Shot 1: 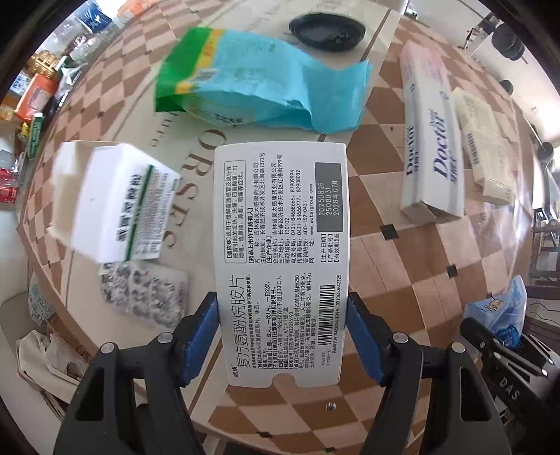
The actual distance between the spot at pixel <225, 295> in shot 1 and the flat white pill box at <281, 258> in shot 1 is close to 3.8 cm.
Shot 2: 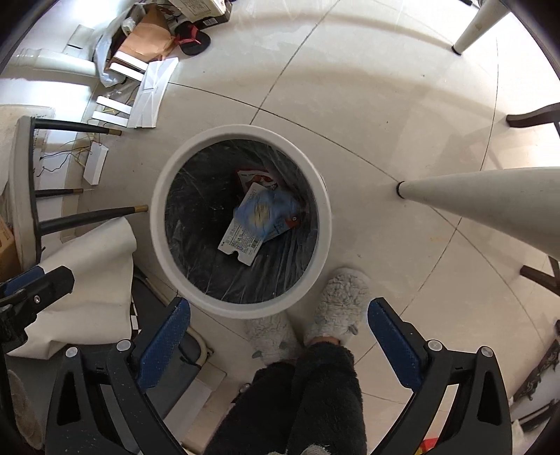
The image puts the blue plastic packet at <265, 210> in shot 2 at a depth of 35.1 cm.
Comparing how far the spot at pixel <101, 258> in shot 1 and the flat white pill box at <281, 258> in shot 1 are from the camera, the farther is the spot at pixel <101, 258> in shot 1.
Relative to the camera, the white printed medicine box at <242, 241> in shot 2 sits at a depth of 37.3 cm.
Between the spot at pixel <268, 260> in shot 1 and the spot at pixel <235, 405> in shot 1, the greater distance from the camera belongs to the spot at pixel <235, 405> in shot 1.
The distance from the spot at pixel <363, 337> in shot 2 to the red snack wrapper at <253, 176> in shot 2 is 48.8 cm.
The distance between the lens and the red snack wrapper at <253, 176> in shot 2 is 37.0 cm.
